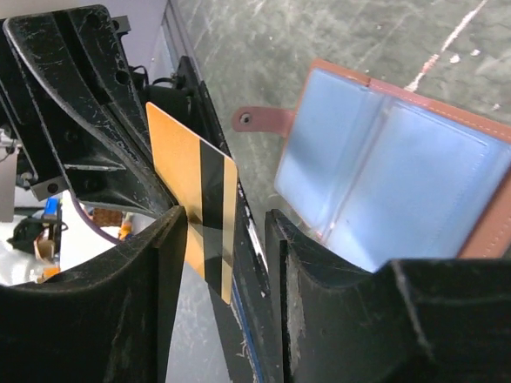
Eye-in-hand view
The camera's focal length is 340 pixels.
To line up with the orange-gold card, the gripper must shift left.
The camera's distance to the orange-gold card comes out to 13 cm.
